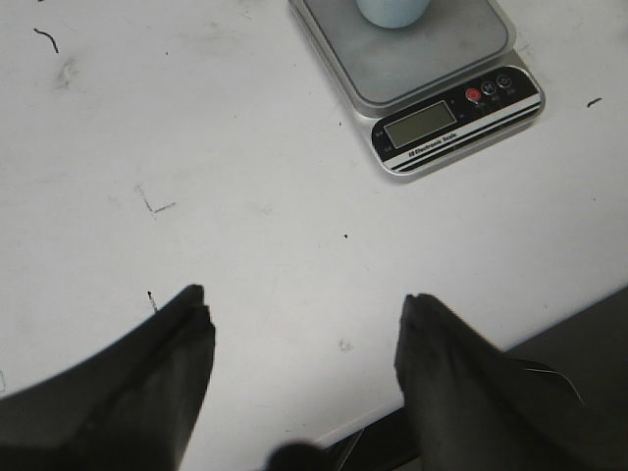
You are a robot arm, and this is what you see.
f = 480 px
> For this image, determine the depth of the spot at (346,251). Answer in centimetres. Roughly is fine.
37
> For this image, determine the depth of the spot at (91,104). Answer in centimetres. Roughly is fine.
40
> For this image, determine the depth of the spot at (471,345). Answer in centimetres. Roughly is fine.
9
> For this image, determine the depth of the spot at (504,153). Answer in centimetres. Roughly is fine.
39
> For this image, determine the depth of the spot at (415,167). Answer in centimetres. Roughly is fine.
37
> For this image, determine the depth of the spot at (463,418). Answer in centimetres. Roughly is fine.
9
